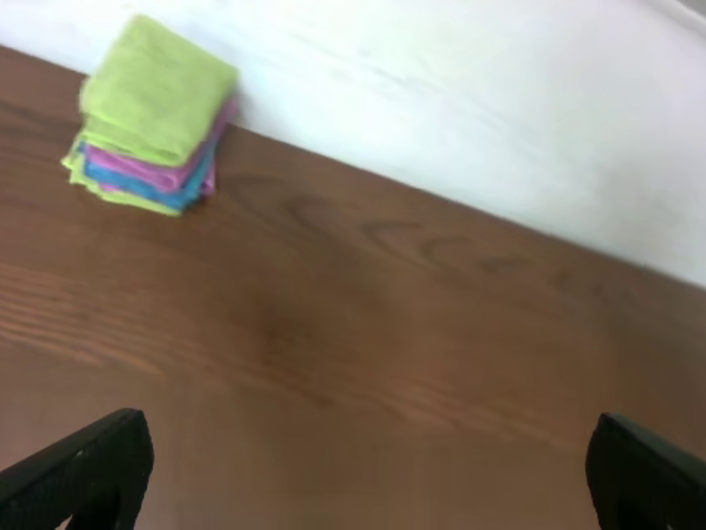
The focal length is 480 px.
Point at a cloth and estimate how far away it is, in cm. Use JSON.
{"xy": [153, 94], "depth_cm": 46.3}
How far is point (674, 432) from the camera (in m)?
0.735
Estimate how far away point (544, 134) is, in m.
0.667
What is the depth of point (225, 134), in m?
0.651
